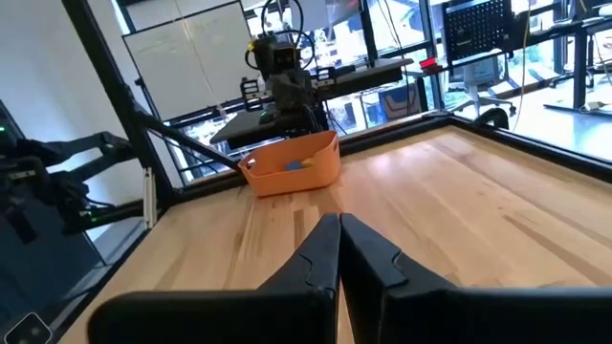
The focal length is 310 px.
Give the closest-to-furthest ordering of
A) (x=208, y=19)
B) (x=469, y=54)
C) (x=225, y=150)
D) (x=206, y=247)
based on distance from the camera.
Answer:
1. (x=206, y=247)
2. (x=225, y=150)
3. (x=469, y=54)
4. (x=208, y=19)

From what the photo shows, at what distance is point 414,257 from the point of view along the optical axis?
359 mm

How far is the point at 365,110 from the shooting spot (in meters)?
3.480

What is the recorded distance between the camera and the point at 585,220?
339mm

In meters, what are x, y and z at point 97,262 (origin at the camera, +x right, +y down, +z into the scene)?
(-1.788, 0.738, 2.555)

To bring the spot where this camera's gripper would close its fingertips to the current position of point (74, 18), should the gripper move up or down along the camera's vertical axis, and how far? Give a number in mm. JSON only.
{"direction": "up", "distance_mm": 332}

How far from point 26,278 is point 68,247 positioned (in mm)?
387

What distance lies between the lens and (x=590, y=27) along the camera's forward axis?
8.142ft

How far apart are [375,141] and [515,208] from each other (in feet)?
1.350

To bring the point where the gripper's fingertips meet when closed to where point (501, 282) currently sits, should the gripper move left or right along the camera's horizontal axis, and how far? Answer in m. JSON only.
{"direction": "right", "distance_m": 0.170}

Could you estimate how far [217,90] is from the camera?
3.271 meters

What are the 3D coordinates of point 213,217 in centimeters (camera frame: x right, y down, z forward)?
(-20.1, 9.0, 63.5)

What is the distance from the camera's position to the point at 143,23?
307.8 cm

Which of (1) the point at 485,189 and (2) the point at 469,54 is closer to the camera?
(1) the point at 485,189

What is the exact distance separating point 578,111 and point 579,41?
604 mm

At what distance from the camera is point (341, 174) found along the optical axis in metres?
0.662

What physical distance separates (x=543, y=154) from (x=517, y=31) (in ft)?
7.345

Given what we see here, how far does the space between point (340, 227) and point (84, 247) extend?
10.138ft

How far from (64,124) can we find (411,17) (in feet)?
11.710

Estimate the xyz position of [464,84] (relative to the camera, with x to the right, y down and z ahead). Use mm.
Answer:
(1704, -997, 3466)

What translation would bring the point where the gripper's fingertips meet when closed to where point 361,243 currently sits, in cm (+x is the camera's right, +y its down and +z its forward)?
(0.2, 0.0, -2.9)

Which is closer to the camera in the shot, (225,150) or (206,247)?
(206,247)

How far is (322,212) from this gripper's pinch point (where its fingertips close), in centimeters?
41.7

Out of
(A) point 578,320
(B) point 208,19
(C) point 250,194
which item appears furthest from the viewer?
(B) point 208,19

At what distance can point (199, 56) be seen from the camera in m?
3.157

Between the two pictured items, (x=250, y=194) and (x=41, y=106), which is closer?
(x=250, y=194)

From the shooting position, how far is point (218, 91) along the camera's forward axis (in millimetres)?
3275
